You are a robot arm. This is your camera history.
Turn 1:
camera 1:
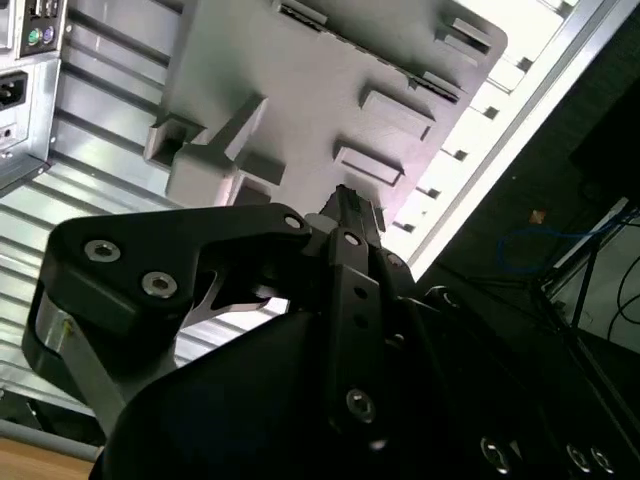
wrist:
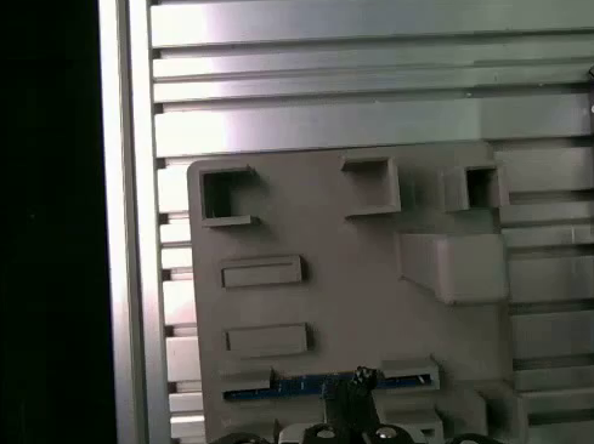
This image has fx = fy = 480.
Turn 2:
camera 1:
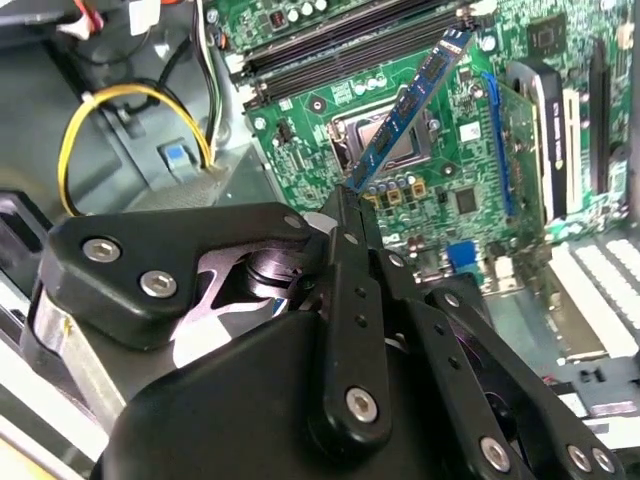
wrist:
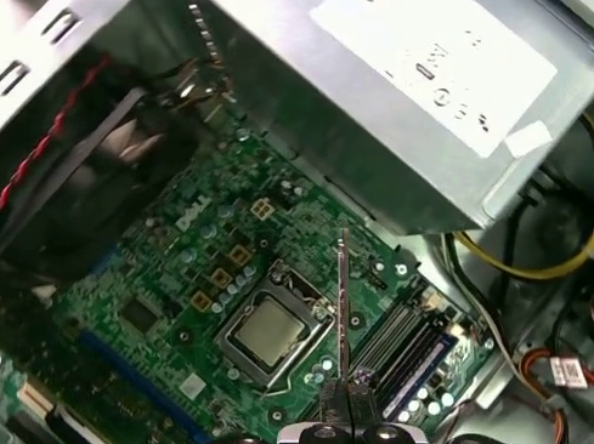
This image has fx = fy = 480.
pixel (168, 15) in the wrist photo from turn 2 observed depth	20.2cm
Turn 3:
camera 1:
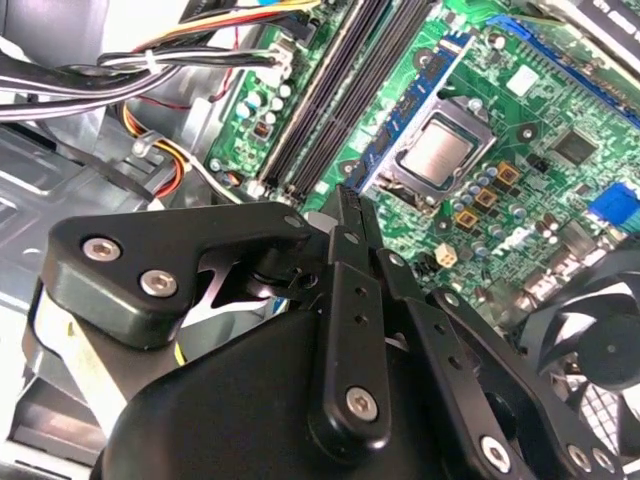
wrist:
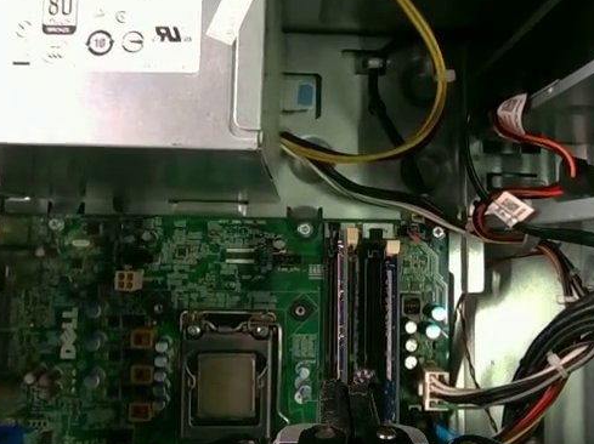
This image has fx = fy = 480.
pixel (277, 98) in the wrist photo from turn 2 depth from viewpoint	22.4cm
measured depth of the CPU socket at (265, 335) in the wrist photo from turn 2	29.5cm
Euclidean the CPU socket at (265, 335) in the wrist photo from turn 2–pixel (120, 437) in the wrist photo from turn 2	9.5cm
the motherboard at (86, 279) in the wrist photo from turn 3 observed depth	25.9cm
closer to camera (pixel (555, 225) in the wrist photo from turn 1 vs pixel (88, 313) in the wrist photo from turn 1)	pixel (555, 225) in the wrist photo from turn 1
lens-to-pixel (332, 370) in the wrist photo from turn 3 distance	25.4cm
